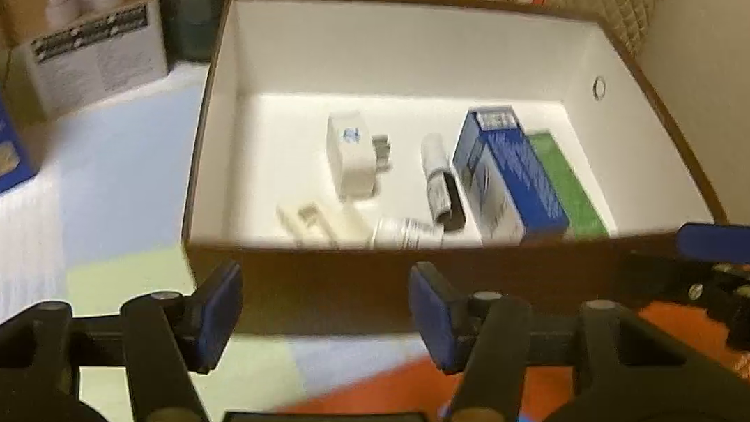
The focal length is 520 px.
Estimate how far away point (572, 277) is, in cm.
28.3
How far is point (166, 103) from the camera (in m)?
0.475
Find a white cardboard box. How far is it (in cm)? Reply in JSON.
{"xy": [412, 63], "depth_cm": 46.7}
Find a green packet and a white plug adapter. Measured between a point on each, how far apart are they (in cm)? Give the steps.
Green packet: pixel (578, 217), depth ≈ 33.9 cm
White plug adapter: pixel (354, 154), depth ≈ 38.3 cm
Offset across the image ≈ 16.6 cm
Depth offset = 38.3 − 33.9 = 4.4 cm
Distance = √(offset across the image² + depth offset²) = √(16.6² + 4.4²) = 17.2 cm
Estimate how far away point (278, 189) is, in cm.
41.6
